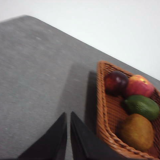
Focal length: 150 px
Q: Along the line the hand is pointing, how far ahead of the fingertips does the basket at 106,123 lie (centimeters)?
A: 8.3 centimetres.
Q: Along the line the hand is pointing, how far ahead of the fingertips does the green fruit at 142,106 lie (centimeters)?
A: 19.3 centimetres.
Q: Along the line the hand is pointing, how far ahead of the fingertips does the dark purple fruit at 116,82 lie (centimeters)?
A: 24.1 centimetres.
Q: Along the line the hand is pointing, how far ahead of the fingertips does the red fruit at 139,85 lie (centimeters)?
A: 24.8 centimetres.
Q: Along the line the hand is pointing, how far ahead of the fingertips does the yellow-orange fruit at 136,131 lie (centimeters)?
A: 10.7 centimetres.
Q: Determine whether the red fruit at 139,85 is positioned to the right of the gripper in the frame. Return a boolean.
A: True
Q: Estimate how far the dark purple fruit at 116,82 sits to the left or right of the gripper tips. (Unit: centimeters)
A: Right by 11.5 centimetres.
